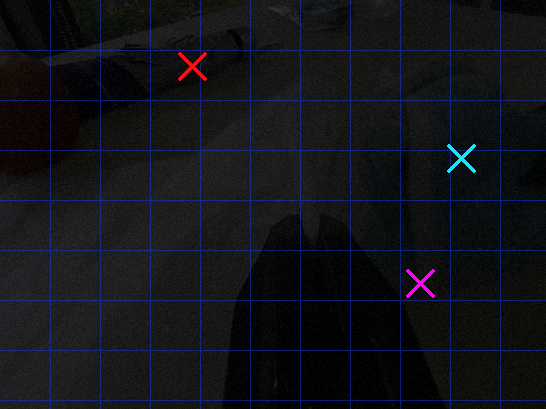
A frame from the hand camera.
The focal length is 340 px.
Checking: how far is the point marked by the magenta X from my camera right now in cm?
About 11.5 cm
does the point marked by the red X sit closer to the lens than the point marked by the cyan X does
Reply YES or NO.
NO
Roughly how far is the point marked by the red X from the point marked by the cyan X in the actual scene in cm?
About 30.7 cm
